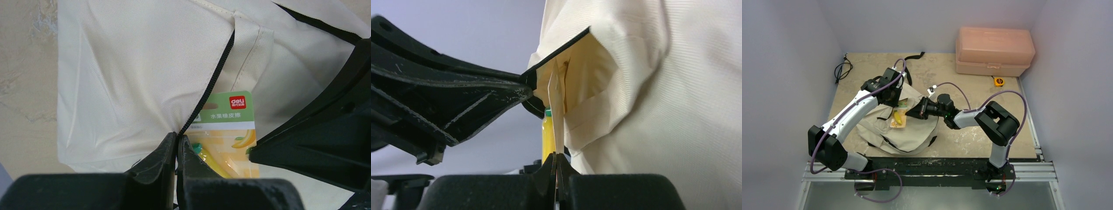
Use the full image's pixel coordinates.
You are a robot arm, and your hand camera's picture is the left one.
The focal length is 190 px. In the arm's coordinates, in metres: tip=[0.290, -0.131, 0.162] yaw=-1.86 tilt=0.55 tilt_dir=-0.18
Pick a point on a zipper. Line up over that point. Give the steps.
Zipper: at (209, 83)
Going straight down, the gripper lands at: (182, 120)
Gap right in the picture ≈ 0.025 m
Gap up in the picture ≈ 0.037 m
Picture right, in the arm's axes = (cos(yaw), sin(yaw)) = (cos(-1.86), sin(-1.86)) = (-0.285, -0.958)
Picture up, in the arm's axes = (-sin(yaw), cos(yaw)) = (0.958, -0.285)
Move = gap right × picture right + gap up × picture up = 0.025 × (-0.285, -0.958) + 0.037 × (0.958, -0.285) = (0.028, -0.034) m
Target = tip + move = (0.290, -0.131) + (0.028, -0.034) = (0.318, -0.165) m
Distance to move = √(0.028² + (-0.034)²) = 0.044 m
Lined up already (within 0.02 m)? 0.044 ≥ 0.02, so no
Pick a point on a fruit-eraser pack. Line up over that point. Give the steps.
Fruit-eraser pack: at (225, 131)
Going straight down, the gripper lands at: (182, 120)
Gap right in the picture ≈ 0.040 m
Gap up in the picture ≈ -0.005 m
Picture right, in the arm's axes = (cos(yaw), sin(yaw)) = (cos(-1.86), sin(-1.86)) = (-0.285, -0.958)
Picture up, in the arm's axes = (-sin(yaw), cos(yaw)) = (0.958, -0.285)
Move = gap right × picture right + gap up × picture up = 0.040 × (-0.285, -0.958) + (-0.005) × (0.958, -0.285) = (-0.016, -0.037) m
Target = tip + move = (0.290, -0.131) + (-0.016, -0.037) = (0.274, -0.168) m
Distance to move = √((-0.016)² + (-0.037)²) = 0.040 m
Lined up already (within 0.02 m)? 0.040 ≥ 0.02, so no
